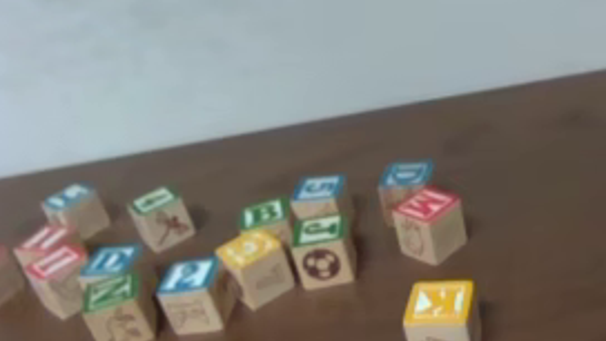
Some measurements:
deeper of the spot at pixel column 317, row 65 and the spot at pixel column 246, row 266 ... The spot at pixel column 317, row 65.
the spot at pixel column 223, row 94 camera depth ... 640mm.
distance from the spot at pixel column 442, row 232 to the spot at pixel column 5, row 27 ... 420mm.
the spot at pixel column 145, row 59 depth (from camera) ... 635mm.
